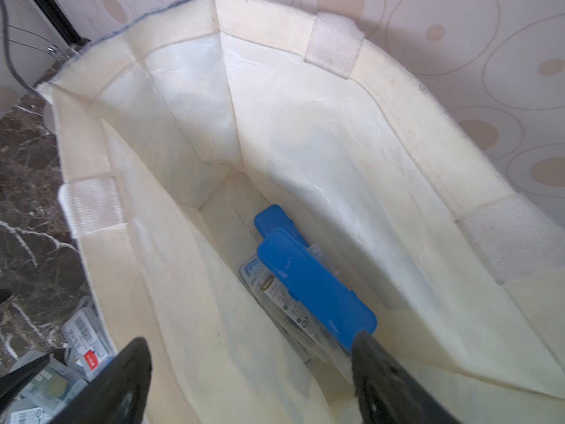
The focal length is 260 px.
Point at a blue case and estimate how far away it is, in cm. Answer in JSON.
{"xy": [317, 290], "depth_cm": 30.8}
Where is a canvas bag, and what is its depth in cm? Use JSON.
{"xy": [239, 105], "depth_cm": 27.9}
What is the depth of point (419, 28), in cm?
28.5
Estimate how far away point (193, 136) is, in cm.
32.9
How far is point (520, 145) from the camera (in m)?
0.331
